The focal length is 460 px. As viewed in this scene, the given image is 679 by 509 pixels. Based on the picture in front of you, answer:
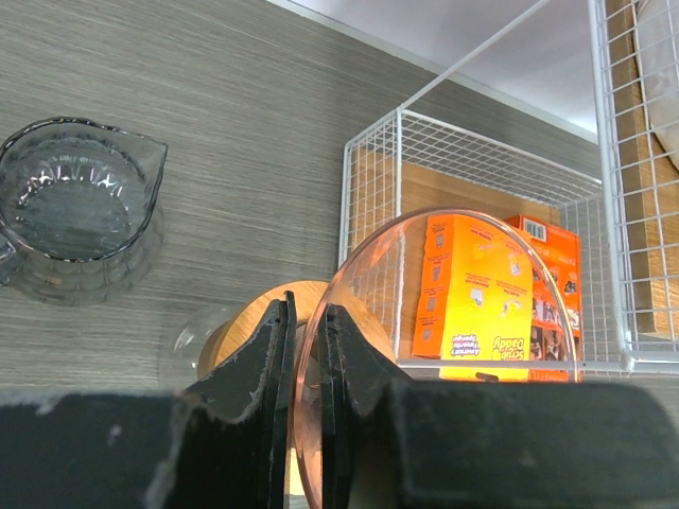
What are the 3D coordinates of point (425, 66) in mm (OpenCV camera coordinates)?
(94, -207, 507)

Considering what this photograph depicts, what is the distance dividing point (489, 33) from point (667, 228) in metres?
0.36

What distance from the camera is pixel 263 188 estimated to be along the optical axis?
380 millimetres

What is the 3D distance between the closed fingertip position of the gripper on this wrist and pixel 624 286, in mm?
137

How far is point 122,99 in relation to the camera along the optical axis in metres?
0.33

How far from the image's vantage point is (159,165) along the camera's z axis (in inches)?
9.89

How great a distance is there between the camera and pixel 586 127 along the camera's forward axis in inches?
25.07

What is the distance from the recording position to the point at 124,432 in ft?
0.10

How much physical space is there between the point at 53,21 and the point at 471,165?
39.6 centimetres

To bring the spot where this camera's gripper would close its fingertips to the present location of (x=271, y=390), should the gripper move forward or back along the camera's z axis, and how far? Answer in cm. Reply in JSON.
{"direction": "back", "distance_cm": 7.1}

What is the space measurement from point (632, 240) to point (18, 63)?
0.38m

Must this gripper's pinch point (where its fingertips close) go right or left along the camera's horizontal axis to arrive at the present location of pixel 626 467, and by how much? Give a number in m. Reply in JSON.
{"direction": "right", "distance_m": 0.029}

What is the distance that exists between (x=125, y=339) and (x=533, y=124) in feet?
1.72

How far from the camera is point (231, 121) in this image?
37.4 centimetres

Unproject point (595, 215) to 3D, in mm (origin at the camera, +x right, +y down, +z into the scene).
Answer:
(332, -50, 607)

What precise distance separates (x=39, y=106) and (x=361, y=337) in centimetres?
31.1

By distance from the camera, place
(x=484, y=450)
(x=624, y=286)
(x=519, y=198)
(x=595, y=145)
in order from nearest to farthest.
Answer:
(x=484, y=450), (x=624, y=286), (x=519, y=198), (x=595, y=145)

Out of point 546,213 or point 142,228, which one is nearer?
point 142,228

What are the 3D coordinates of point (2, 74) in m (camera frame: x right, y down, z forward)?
(-0.226, -0.121, 0.295)

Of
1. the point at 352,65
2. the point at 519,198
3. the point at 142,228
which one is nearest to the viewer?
the point at 142,228

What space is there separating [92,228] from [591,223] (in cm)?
57.0

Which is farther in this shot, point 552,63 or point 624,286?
point 552,63

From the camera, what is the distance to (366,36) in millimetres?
468

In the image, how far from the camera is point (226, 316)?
34.7 centimetres

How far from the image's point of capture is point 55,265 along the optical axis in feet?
0.74

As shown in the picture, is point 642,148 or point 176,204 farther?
point 176,204

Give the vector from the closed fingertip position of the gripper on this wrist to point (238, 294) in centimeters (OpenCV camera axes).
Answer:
(-6.9, 1.2, 20.5)
